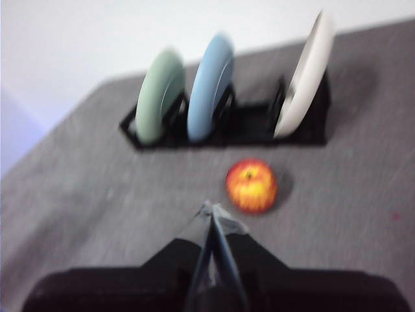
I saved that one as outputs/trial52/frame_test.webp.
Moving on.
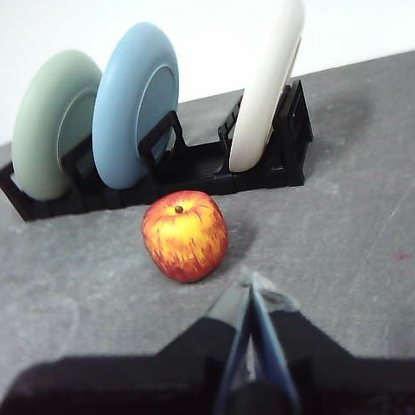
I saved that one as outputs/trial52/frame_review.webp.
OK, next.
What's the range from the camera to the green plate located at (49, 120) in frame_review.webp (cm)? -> The depth is 43.3 centimetres.
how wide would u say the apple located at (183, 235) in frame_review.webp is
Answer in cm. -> The apple located at (183, 235) in frame_review.webp: about 6.7 centimetres.
